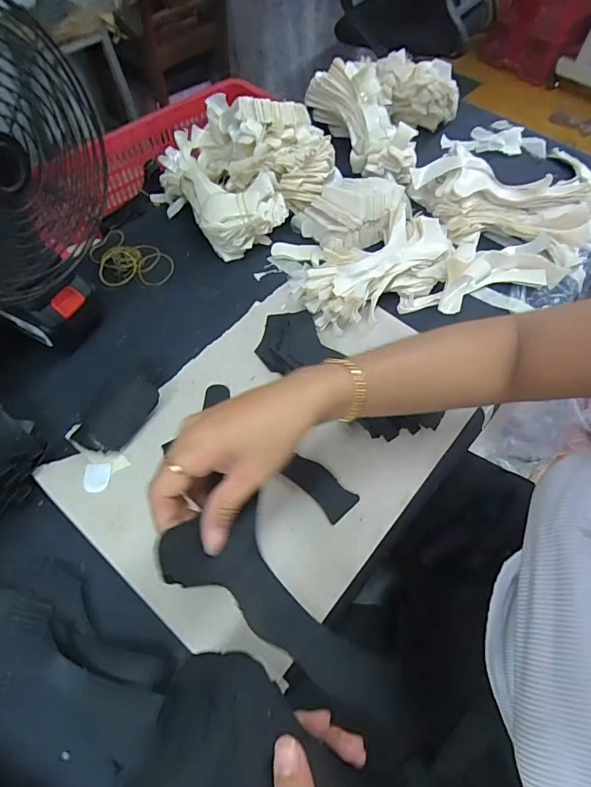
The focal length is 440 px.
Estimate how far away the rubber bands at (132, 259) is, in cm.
54.9
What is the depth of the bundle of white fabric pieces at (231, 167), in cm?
57.5
